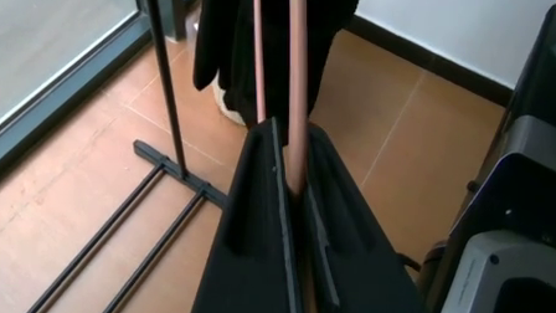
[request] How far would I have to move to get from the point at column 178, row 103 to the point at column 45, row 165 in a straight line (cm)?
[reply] 45
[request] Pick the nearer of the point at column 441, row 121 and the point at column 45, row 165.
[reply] point at column 45, row 165
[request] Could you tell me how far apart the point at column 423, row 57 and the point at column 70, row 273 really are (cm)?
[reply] 135
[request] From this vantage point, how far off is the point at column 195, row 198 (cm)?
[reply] 117
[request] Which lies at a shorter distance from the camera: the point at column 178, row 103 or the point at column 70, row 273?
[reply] point at column 70, row 273
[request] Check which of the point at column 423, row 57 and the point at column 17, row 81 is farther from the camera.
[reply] point at column 423, row 57
